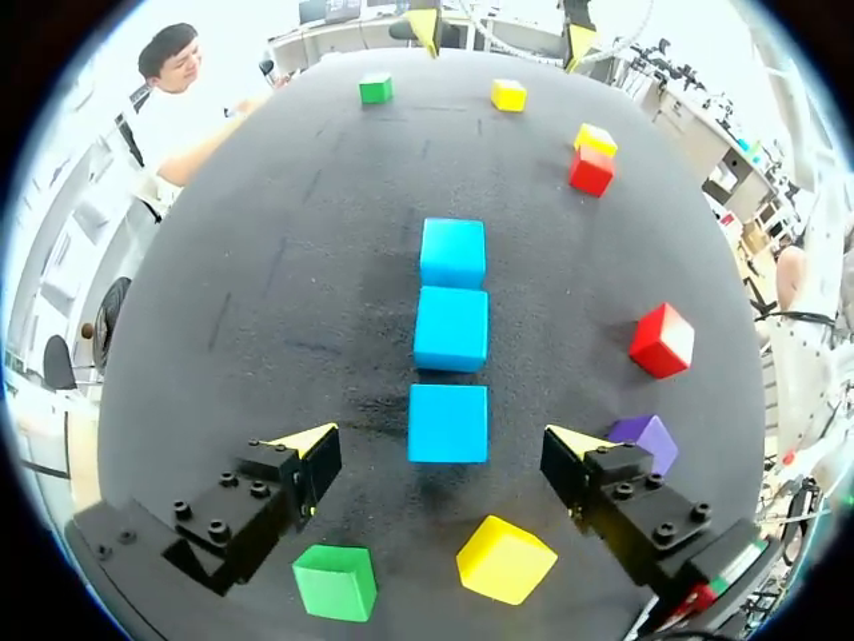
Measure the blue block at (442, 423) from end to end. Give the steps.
True size ≈ 3.0 cm
Edge pixels: (408, 423), (487, 423)
Apparent size = 487 − 408 = 79 px
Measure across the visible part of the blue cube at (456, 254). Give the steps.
True size ≈ 3.1 cm
Edge pixels: (420, 254), (485, 254)
Apparent size = 485 − 420 = 65 px
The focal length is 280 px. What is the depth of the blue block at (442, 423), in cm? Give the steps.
Distance = focal length × true size / apparent size = 280 × 3.0 / 79 = 10.6 cm
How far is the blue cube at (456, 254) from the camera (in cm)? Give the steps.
Distance = focal length × true size / apparent size = 280 × 3.1 / 65 = 13.4 cm
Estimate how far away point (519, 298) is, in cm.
15.6
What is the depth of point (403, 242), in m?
0.17
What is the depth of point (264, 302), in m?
0.15
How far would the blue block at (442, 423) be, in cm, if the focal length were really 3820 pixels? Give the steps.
Distance = focal length × true size / apparent size = 3820 × 3.0 / 79 = 145.1 cm
